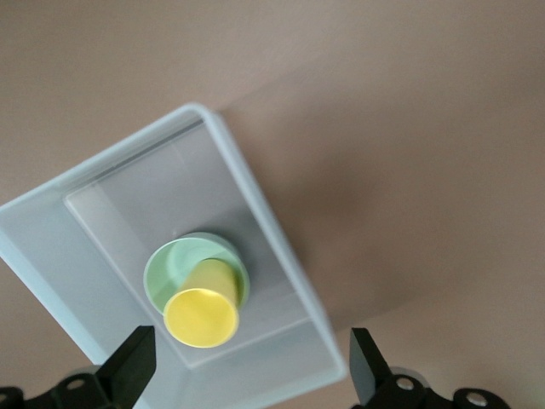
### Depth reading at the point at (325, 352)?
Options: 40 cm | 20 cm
40 cm

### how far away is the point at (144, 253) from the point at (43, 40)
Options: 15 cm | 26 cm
26 cm

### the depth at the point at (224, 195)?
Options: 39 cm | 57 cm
39 cm

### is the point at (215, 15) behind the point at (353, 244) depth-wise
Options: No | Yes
No

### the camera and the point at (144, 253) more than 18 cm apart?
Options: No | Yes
Yes

